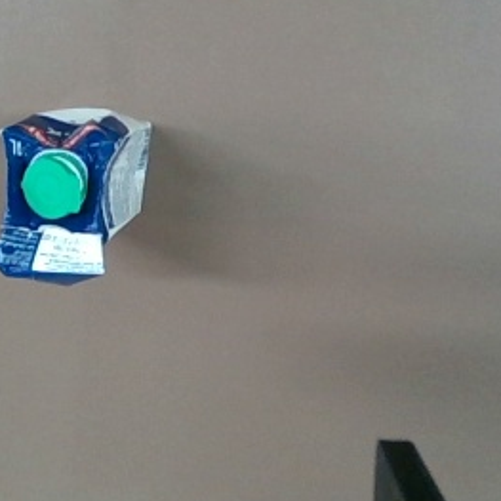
* **width of the green cap:** 32 mm
* **depth of the green cap:** 358 mm
